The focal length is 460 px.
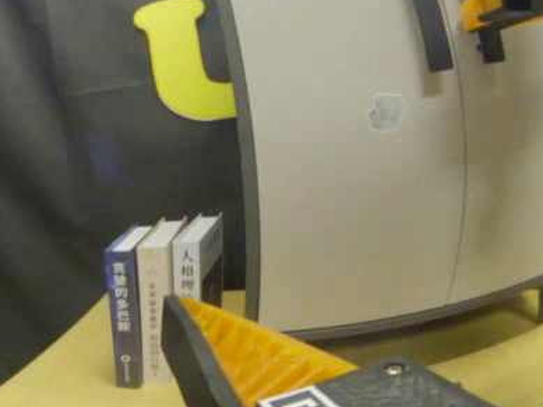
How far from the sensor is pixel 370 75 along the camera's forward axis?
20.02 inches

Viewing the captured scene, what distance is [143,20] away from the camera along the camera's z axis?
920 millimetres

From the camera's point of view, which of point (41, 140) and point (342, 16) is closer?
point (342, 16)

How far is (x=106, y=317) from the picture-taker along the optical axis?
920 mm

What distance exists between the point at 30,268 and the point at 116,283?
60.6 cm

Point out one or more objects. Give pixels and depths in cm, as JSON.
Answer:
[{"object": "pale double-door shoe cabinet", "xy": [338, 142], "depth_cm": 52.8}]

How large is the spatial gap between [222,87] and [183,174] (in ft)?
0.812

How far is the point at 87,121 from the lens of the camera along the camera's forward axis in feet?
3.210

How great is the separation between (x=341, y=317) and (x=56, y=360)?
51.4 cm

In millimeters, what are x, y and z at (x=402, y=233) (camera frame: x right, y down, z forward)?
(172, 51, 560)

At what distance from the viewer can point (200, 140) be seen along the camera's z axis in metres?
1.014

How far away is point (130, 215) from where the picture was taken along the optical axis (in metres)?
1.059

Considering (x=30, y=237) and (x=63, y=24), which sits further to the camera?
(x=30, y=237)

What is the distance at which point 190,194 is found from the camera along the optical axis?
3.454 ft

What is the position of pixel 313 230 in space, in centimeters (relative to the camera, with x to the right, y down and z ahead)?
(5.3, 3.8, 55.6)

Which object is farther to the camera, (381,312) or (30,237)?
(30,237)

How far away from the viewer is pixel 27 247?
3.429ft

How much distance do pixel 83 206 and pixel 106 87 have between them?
34.6 centimetres
